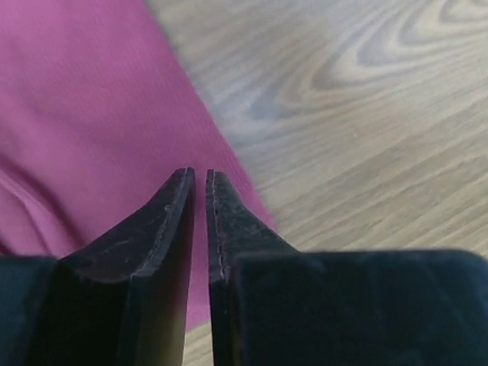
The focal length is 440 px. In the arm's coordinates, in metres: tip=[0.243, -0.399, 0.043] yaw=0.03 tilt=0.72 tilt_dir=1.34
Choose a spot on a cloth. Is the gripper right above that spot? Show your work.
Cloth: pixel (27, 106)
Spot straight below the gripper: (188, 159)
Error right in the picture ≈ -0.057 m
Error up in the picture ≈ 0.024 m
Picture right, in the arm's axes = (cos(yaw), sin(yaw)) = (cos(0.03), sin(0.03)) = (1.000, 0.030)
Picture up, in the arm's axes = (-sin(yaw), cos(yaw)) = (-0.030, 1.000)
Move = error right × picture right + error up × picture up = -0.057 × (1.000, 0.030) + 0.024 × (-0.030, 1.000) = (-0.058, 0.022) m
New position = tip + move = (0.243, -0.399) + (-0.058, 0.022) = (0.185, -0.377) m
Distance to move = √((-0.058)² + 0.022²) = 0.062 m
Lined up (within 0.02 m)? 0.062 ≥ 0.02, so no
